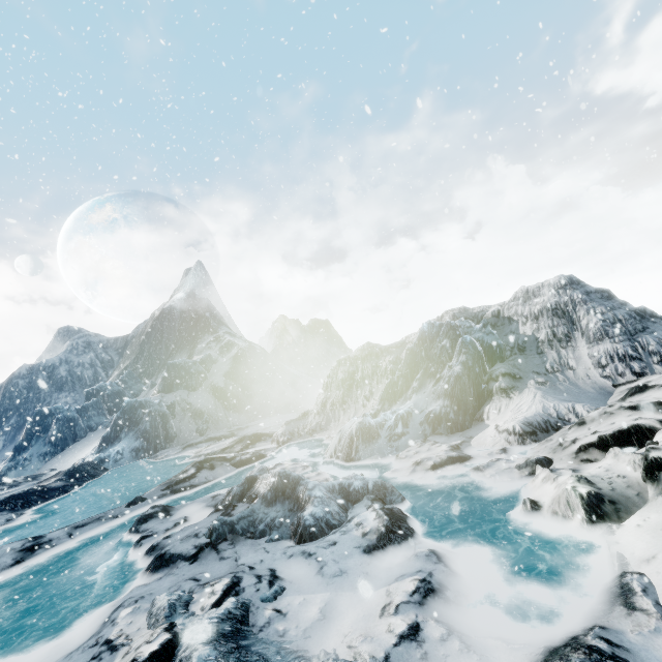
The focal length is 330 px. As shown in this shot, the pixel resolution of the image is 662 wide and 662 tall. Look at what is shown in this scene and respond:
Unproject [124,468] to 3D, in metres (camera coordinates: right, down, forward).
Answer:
(-17.94, 11.92, 28.78)

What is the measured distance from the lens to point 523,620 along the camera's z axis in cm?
424

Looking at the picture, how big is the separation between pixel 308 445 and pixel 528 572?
1523 cm

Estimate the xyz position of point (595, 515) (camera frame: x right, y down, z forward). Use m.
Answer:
(4.38, 3.06, 5.49)

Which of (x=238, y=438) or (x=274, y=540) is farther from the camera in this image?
(x=238, y=438)

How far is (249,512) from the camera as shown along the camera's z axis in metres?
8.36

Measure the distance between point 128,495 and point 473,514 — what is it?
1767 cm

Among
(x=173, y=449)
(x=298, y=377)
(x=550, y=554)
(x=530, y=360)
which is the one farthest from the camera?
(x=298, y=377)

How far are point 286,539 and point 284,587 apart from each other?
1.83 metres

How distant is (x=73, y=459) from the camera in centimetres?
3462

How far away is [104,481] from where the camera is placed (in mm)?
24234

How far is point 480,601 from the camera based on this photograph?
4594 mm

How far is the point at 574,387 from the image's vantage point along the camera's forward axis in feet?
40.8

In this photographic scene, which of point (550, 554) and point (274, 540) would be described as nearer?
point (550, 554)

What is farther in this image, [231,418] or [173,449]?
[231,418]

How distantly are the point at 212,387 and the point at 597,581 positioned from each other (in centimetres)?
4228

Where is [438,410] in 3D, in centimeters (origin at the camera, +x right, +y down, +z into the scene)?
(455, 337, 1408)

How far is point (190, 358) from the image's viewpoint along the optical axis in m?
51.1

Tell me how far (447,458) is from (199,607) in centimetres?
735

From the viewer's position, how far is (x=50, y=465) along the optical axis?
114 feet

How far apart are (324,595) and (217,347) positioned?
164 feet

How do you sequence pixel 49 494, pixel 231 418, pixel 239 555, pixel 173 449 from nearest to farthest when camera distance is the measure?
pixel 239 555 < pixel 49 494 < pixel 173 449 < pixel 231 418

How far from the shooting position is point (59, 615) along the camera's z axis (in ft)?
23.1
